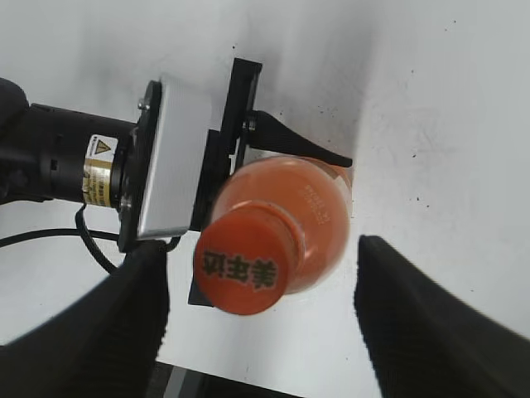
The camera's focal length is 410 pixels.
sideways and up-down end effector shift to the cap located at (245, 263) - Left: 0.5cm; up: 0.8cm
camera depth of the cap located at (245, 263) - 11.1cm
